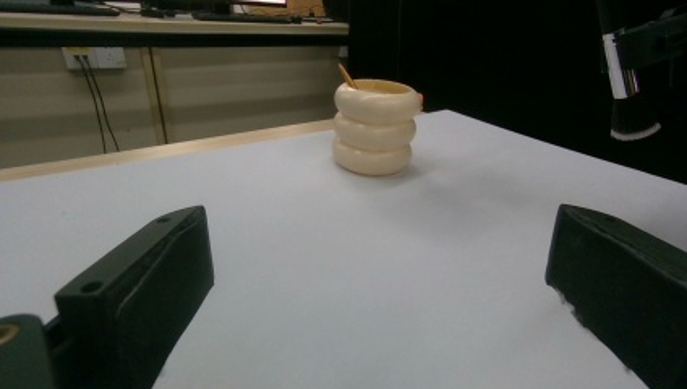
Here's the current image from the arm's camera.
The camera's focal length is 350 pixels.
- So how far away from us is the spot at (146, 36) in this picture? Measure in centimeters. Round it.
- approx. 97 cm
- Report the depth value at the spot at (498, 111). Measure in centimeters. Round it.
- approx. 113 cm
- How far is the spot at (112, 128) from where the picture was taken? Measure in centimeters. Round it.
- approx. 134 cm
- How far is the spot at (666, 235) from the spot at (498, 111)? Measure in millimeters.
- approx. 853 mm
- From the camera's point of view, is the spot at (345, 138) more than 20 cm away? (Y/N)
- Y
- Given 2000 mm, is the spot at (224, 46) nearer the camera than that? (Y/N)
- Y
